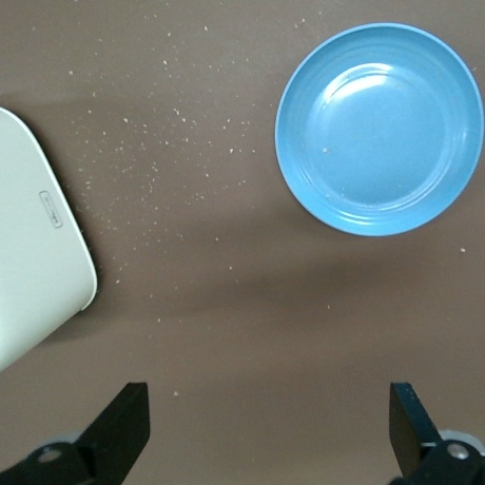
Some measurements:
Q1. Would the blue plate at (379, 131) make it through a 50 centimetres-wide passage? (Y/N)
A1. Y.

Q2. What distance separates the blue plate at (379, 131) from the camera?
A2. 407 millimetres.

